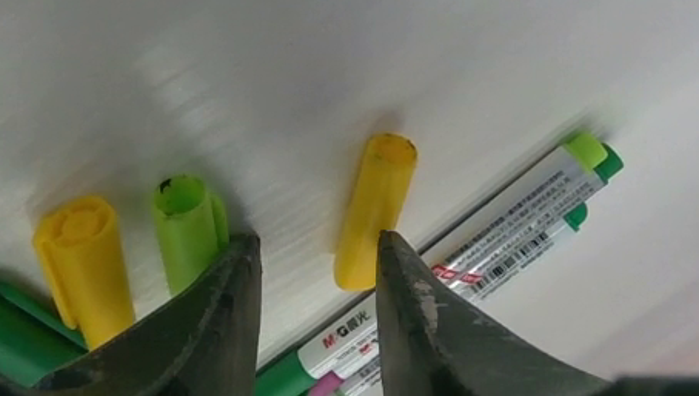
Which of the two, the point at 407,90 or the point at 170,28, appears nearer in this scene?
the point at 170,28

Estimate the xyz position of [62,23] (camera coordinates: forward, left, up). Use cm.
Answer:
(9.1, 4.1, 2.5)

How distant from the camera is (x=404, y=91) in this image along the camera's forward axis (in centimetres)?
13.4

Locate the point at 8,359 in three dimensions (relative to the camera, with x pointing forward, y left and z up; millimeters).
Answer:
(126, 65, -31)

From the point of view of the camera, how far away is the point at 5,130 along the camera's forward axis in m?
0.099

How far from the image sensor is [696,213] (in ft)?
0.849

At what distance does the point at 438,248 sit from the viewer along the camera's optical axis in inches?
7.05

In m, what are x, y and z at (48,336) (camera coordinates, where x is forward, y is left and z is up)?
(0.132, 0.060, -0.028)

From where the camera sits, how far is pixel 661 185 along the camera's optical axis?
224 mm

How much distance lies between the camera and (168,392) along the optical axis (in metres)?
0.066

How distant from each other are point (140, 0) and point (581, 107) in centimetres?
11.5

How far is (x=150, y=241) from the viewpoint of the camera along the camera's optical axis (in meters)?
0.132

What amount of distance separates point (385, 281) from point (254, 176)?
3.4 cm

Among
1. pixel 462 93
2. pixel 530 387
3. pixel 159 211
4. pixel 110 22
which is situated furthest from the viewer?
pixel 462 93

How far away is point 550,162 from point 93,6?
0.406ft

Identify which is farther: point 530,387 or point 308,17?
point 308,17

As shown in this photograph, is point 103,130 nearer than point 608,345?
Yes

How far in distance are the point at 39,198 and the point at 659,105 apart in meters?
0.159

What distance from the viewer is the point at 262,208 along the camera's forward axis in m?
0.141

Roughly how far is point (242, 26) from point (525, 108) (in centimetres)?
7.9

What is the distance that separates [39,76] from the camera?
0.312 feet

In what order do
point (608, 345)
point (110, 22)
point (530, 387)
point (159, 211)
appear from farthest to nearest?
point (608, 345) → point (159, 211) → point (110, 22) → point (530, 387)

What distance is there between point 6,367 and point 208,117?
0.064 meters
